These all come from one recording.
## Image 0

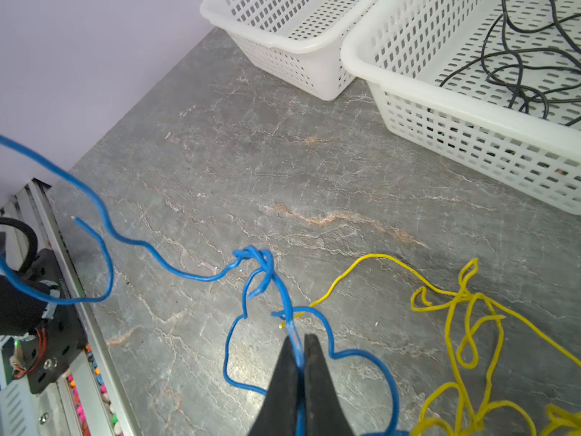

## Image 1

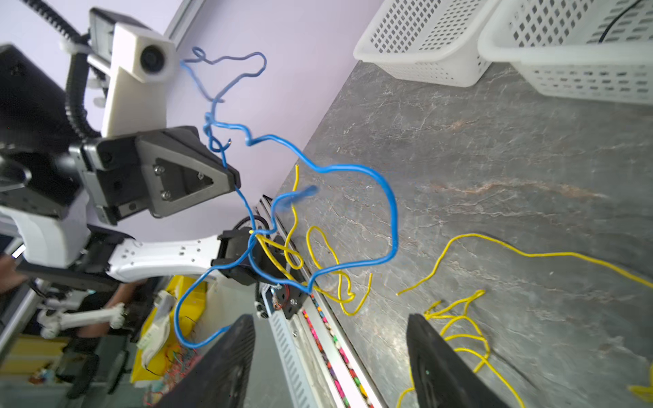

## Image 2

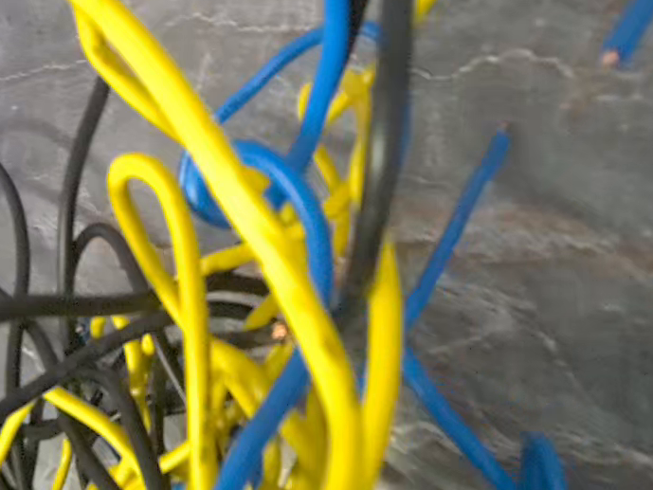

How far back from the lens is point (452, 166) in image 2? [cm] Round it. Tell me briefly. Point (452, 166) in image 2 sits about 13 centimetres away.
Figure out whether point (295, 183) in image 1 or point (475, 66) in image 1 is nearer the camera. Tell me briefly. Pretty sure it's point (475, 66) in image 1.
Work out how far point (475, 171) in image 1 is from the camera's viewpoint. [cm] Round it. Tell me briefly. Approximately 31 centimetres.
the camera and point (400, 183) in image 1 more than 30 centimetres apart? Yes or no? yes
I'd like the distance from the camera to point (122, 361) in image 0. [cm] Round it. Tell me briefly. Depth: 29 centimetres.
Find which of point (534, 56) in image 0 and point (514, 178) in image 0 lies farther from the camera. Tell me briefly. Point (534, 56) in image 0 is further away.
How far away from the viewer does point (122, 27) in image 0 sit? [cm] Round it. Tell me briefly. 49 centimetres, roughly.
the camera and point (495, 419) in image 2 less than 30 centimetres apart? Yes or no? yes
